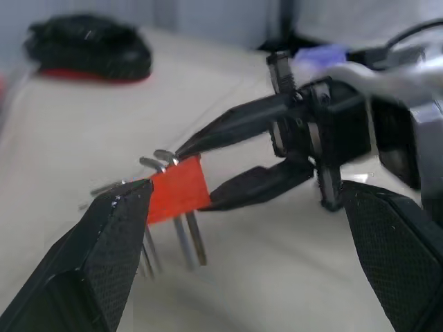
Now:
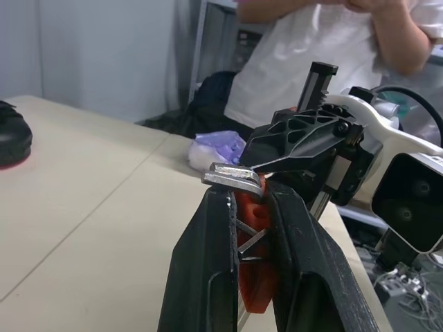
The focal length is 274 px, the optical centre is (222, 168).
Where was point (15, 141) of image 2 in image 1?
[141, 58]
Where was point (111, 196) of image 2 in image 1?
[216, 105]
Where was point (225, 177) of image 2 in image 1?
moved
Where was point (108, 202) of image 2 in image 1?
[214, 109]
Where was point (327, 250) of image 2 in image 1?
on the gripper
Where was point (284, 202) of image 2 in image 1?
on the gripper
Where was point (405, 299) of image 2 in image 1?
out of view
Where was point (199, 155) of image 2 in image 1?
[300, 70]
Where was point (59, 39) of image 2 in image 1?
out of view
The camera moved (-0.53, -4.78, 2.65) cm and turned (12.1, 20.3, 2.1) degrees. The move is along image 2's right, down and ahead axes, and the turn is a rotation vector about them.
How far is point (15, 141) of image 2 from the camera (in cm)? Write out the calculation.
Same point in image 1: (141, 58)
Lens distortion: small
With the camera's turn undone = (141, 58) rotated by (-12.1, -20.3, -2.1) degrees = (24, 112)
Parallax in y = 112 - 141 = -29 px
Pixels from centre = 112 - 168 = -56 px
Depth = (focal length * move down - pixels from centre * move ahead) / parallax = (274 * (-4.78) - (-56) * 2.65) / (-29) = (-1309.72 - (-148.4)) / (-29) = -1161.32 / (-29) = 40.0 cm
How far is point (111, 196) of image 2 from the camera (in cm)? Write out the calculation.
Same point in image 1: (216, 105)
Lens distortion: small
With the camera's turn undone = (216, 105) rotated by (-12.1, -20.3, -2.1) degrees = (114, 164)
Parallax in y = 164 - 196 = -32 px
Pixels from centre = 164 - 168 = -4 px
Depth = (focal length * move down - pixels from centre * move ahead) / parallax = (274 * (-4.78) - (-4) * 2.65) / (-32) = (-1309.72 - (-10.6)) / (-32) = -1299.12 / (-32) = 40.6 cm
